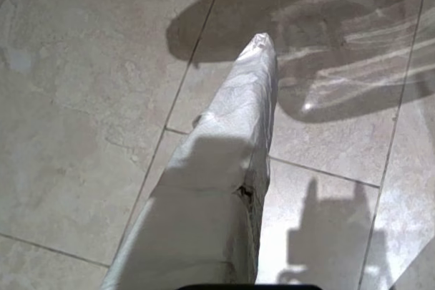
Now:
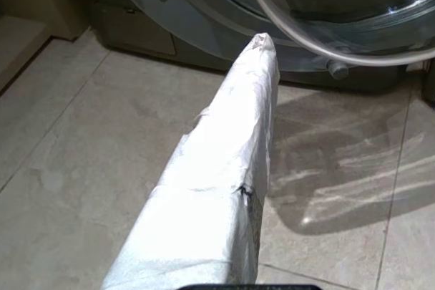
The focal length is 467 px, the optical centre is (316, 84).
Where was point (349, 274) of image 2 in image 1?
[354, 166]
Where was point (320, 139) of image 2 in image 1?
[323, 10]
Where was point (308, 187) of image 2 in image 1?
[310, 68]
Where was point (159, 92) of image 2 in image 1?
out of view
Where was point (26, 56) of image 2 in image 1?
out of view
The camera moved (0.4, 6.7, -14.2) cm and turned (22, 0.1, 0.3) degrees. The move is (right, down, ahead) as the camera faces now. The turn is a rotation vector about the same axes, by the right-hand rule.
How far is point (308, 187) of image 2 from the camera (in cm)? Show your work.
Same point in image 1: (310, 68)
Lens distortion: small
Without the rotation = (310, 68) rotated by (-22, -0.1, -0.3) degrees = (309, 254)
Disparity in y = 254 − 187 = 67 px
Pixels from centre = 254 − 84 = 170 px
Depth = (focal length × move down − pixels from centre × move ahead) / disparity = (467 × 6.7 − 170 × (-14.2)) / 67 = (3128.9 − (-2414)) / 67 = 5542.9 / 67 = 82.7 cm
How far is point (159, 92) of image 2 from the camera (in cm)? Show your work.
Same point in image 1: out of view, so can't triangulate
Depth by eye ≈ 95.8 cm
